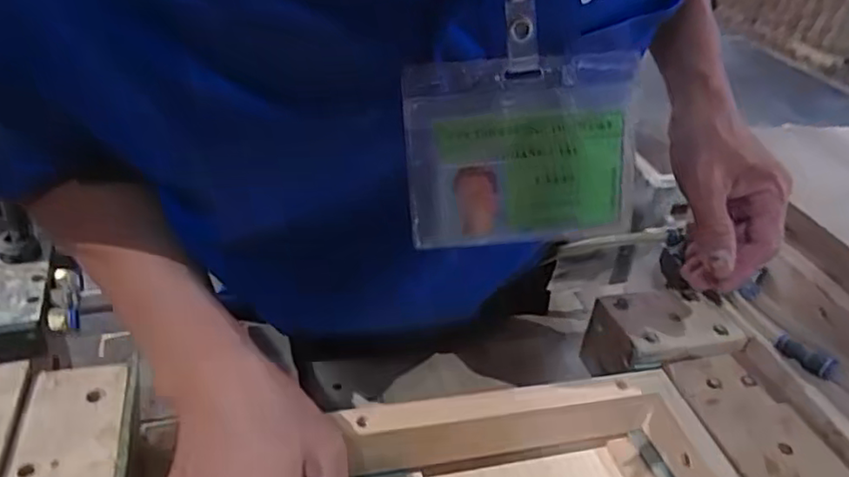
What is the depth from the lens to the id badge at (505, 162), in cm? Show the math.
Edges: (406, 153), (631, 153)
Physical size across the view ~ 9.9 cm
Size in the image = 631 - 406 = 225 px
Focal length ~ 650 px
Distance from the camera = focal length * physical size / size in the image = 650 * 9.9 / 225 = 28.6 cm
